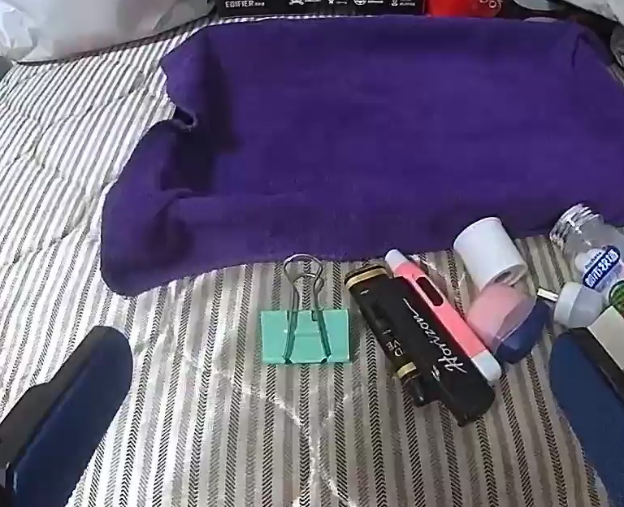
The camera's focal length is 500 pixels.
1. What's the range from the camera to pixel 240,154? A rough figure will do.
32 cm.
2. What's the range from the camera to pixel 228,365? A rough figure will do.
24 cm.
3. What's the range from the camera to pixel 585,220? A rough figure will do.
25 cm.
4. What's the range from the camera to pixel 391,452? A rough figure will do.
21 cm.
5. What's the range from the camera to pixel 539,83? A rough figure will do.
37 cm.
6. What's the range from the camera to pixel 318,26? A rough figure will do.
38 cm.
